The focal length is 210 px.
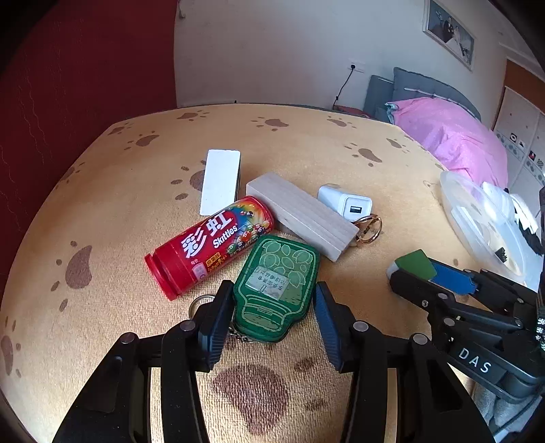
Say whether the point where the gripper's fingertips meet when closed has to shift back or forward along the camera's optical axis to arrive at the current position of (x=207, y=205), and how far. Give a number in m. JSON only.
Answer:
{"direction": "forward", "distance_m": 0.040}

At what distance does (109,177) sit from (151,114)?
254 millimetres

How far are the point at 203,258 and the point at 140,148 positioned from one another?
244 mm

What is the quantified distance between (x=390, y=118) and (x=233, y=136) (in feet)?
5.157

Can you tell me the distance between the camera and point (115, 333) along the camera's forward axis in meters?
0.097

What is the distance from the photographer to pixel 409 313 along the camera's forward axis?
12.8cm

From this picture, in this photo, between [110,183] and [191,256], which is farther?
[110,183]

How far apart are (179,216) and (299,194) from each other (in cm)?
10.3

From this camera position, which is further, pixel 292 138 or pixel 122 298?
pixel 292 138

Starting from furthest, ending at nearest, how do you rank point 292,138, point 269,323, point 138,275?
point 292,138
point 138,275
point 269,323

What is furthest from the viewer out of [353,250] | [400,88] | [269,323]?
[400,88]

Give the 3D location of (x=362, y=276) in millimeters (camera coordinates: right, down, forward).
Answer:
(69, 35, 148)

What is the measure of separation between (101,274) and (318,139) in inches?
12.83

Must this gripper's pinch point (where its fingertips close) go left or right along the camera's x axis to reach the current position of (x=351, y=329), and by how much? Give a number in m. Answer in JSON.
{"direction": "right", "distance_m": 0.032}

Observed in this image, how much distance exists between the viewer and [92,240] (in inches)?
5.51

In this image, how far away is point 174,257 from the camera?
11.2cm

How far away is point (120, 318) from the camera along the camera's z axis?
0.343ft

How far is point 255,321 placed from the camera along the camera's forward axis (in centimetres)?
9.7

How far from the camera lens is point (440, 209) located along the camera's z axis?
22.7cm

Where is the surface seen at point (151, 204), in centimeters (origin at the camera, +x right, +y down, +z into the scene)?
(-11.6, -2.6, 17.6)

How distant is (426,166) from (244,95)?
4.638 feet

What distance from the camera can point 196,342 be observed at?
2.75 inches

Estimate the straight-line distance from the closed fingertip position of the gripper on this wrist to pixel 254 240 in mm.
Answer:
34

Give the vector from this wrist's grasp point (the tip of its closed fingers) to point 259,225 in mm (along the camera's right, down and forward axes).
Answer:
(-9, -39, 11)

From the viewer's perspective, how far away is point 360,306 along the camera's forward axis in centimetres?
13.2

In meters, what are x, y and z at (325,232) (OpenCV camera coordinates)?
(0.035, 0.001, 0.138)

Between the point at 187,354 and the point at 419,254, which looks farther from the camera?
the point at 419,254
